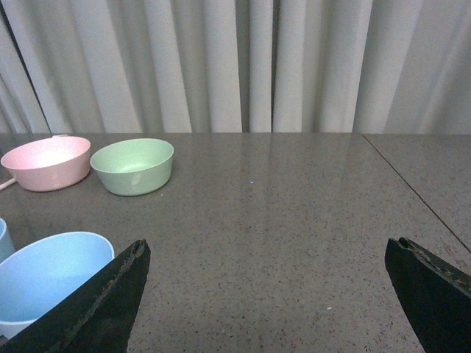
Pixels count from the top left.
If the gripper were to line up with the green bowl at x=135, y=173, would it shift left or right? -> Left
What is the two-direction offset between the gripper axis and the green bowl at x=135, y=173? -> Left: 14.1 centimetres; down: 11.4 centimetres
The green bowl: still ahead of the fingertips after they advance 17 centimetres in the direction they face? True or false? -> True
